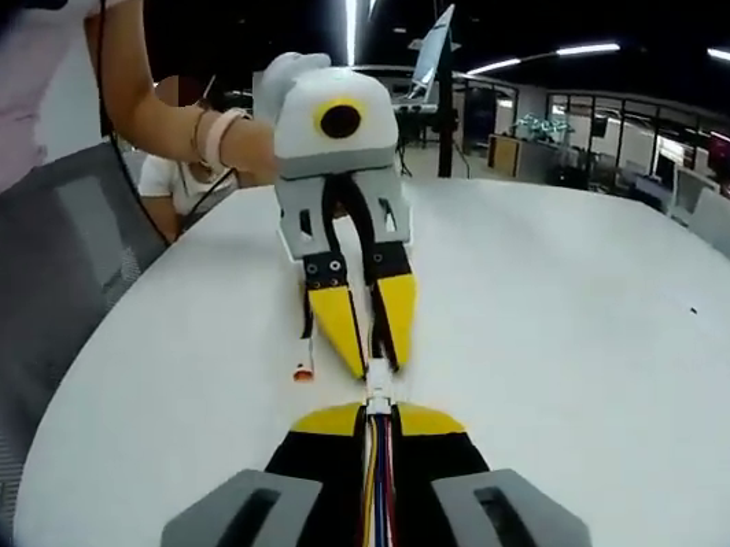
Operator: What is the distance between the spot at <535, 239> and the spot at <583, 332>, measured point to point?
Options: 17.5 centimetres | 27.9 centimetres
Robot: 17.5 centimetres
Operator: What is the distance between the spot at <187, 451> and the spot at <567, 229>, measured point to point?
Options: 47.4 centimetres | 76.7 centimetres
Robot: 47.4 centimetres
Operator: What is the distance between the spot at <533, 328> and the spot at <309, 391>, measured point to point?
Options: 33.6 centimetres | 22.6 centimetres | 15.2 centimetres | 10.2 centimetres
Robot: 15.2 centimetres
Operator: Which one is closer to the lens, the spot at <187, 451> or the spot at <535, 239>, in this image?
Options: the spot at <187, 451> | the spot at <535, 239>
Robot: the spot at <187, 451>
Operator: Depth to the spot at <567, 229>, please.
Options: 64.6 centimetres | 34.2 centimetres
Robot: 34.2 centimetres
